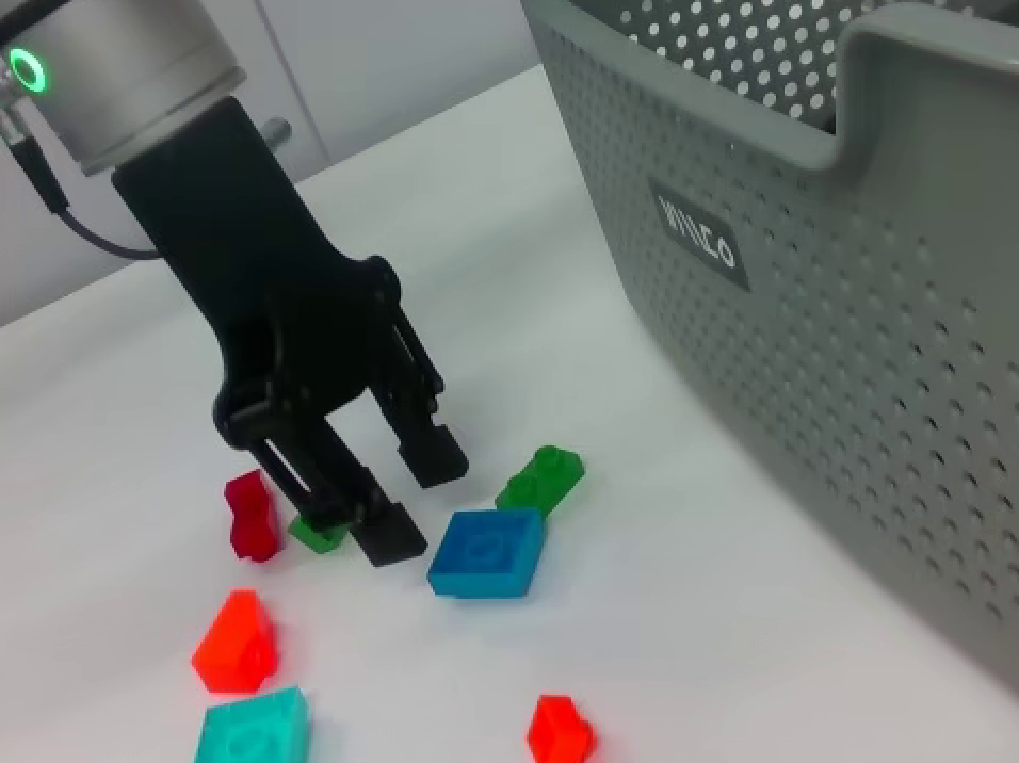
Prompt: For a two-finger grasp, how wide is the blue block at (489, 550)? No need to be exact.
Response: Maybe 3 centimetres.

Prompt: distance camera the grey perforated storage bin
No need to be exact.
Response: Around 28 centimetres.

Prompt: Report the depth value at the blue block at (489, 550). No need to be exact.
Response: That's 43 centimetres.

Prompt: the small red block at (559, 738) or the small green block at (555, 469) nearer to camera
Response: Should be the small red block.

